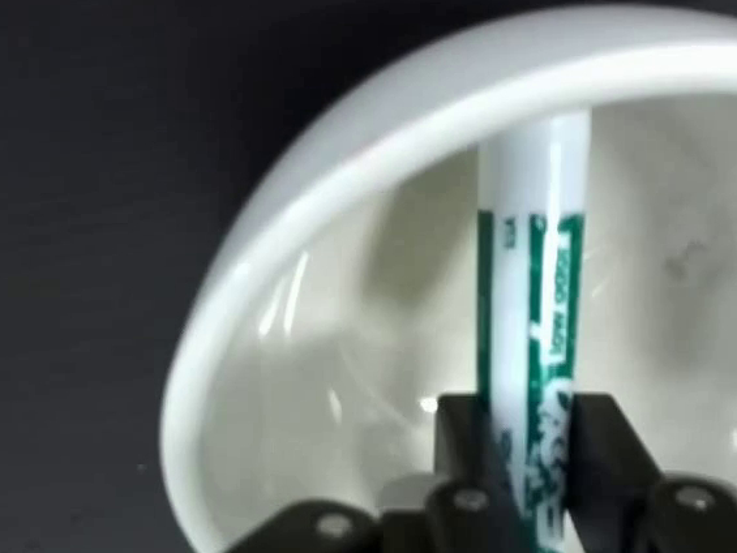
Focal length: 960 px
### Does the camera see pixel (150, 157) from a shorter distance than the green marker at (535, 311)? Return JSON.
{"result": false}

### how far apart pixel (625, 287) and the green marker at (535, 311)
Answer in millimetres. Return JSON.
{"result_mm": 50}

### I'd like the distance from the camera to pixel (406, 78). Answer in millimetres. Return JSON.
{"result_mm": 123}

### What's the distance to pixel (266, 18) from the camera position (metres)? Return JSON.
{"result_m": 0.160}

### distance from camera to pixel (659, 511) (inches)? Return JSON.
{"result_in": 4.9}

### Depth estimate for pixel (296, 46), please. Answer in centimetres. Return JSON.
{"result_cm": 16.4}

